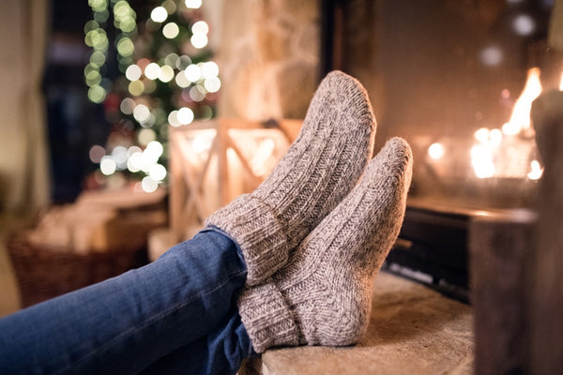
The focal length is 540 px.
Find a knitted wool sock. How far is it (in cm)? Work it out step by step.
Position in the image: (334, 263)
Edge pixels: (261, 352), (411, 155)
Size in pixels = √((411 − 261)² + (352 − 155)²) = 248 px
Physical size ≈ 30.2 cm
Depth = focal length × physical size ÷ size in pixels = 540 × 30.2 ÷ 248 = 65.8 cm
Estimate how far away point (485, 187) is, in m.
0.82
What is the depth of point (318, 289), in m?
0.66
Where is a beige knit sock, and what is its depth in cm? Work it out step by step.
Position in the image: (303, 178)
Edge pixels: (247, 283), (365, 92)
Size in pixels = √((365 − 247)² + (283 − 92)²) = 225 px
Physical size ≈ 30.3 cm
Depth = focal length × physical size ÷ size in pixels = 540 × 30.3 ÷ 225 = 72.7 cm
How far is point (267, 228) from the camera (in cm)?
64.1
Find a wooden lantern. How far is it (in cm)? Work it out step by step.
Position in the image: (220, 165)
Edge pixels: (170, 203), (300, 120)
Size in pixels = √((300 − 170)² + (203 − 120)²) = 154 px
Physical size ≈ 32.2 cm
Depth = focal length × physical size ÷ size in pixels = 540 × 32.2 ÷ 154 = 112.9 cm
